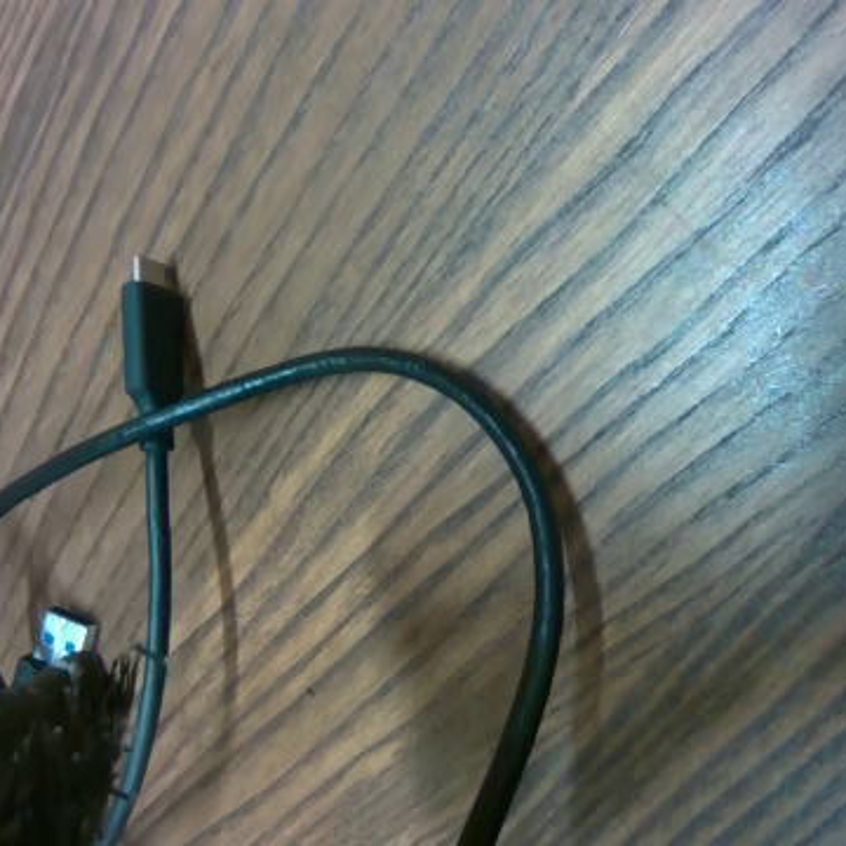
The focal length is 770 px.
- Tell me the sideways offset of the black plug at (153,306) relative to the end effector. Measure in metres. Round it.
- 0.08 metres to the left.
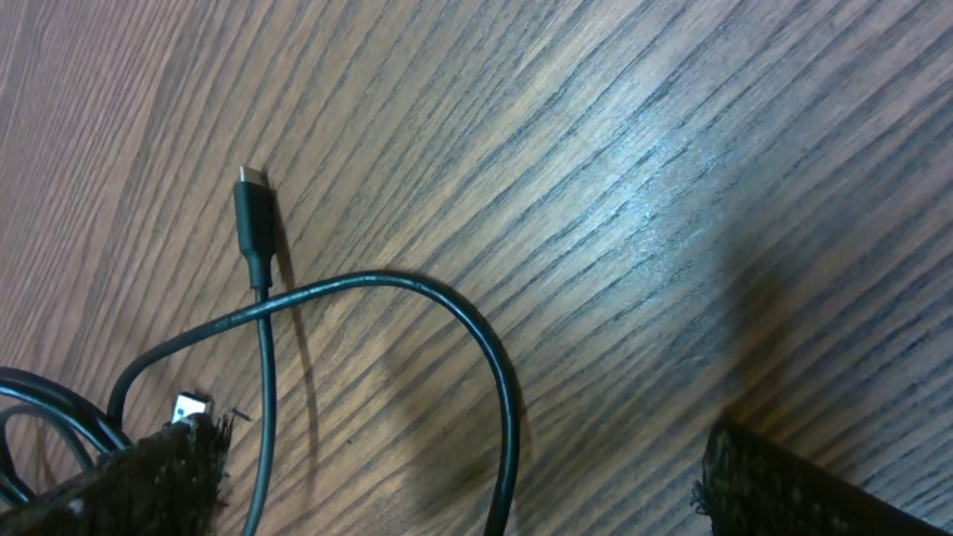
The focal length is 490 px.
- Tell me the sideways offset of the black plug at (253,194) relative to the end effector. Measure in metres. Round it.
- 0.07 metres to the left.
